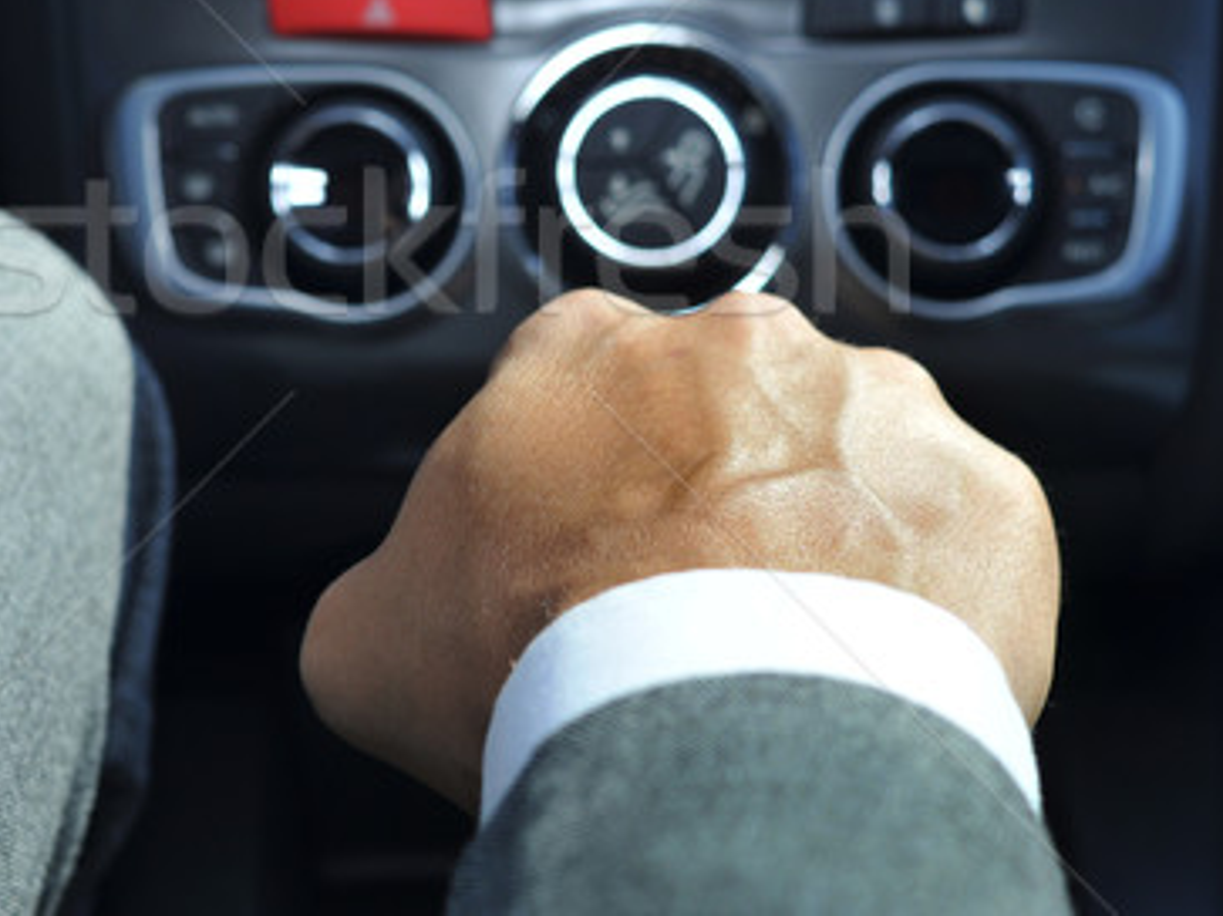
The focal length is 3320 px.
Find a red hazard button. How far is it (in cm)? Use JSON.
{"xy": [382, 11], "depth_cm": 72.3}
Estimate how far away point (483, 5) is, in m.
0.722
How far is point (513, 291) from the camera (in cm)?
73.3
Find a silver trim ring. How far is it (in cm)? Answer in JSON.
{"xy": [702, 116], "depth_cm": 72.1}
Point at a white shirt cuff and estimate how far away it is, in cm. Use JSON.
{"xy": [753, 644], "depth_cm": 50.3}
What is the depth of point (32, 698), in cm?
62.0
